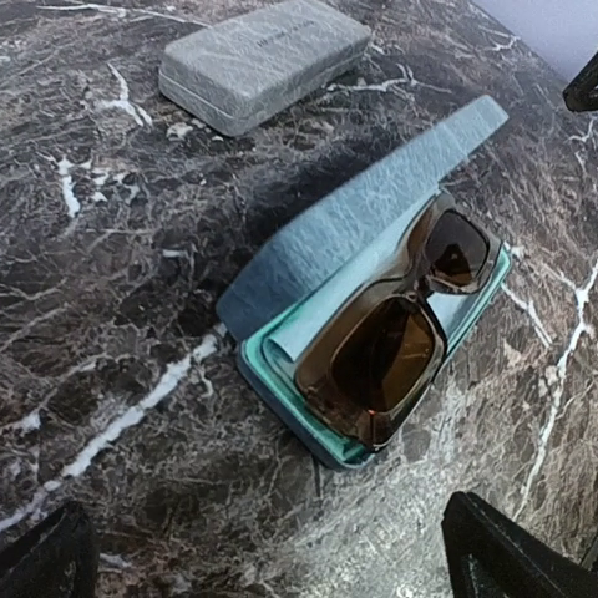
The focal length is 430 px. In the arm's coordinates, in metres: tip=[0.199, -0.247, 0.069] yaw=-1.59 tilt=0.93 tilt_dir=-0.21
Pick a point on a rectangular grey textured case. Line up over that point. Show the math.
Rectangular grey textured case: pixel (238, 71)
Going straight down, the gripper lands at: (231, 521)
Error right in the image ≈ -0.008 m
Error up in the image ≈ 0.210 m
Image right, in the arm's axes = (cos(yaw), sin(yaw)) = (cos(-1.59), sin(-1.59)) = (-0.019, -1.000)
Image up, in the arm's axes = (-sin(yaw), cos(yaw)) = (1.000, -0.019)
Move = error right × image right + error up × image up = -0.008 × (-0.019, -1.000) + 0.210 × (1.000, -0.019) = (0.210, 0.004) m
Target = tip + move = (0.199, -0.247) + (0.210, 0.004) = (0.409, -0.243) m
Length of the move = √(0.210² + 0.004²) = 0.210 m
Already lined up (within 0.02 m)? 0.210 ≥ 0.02, so no
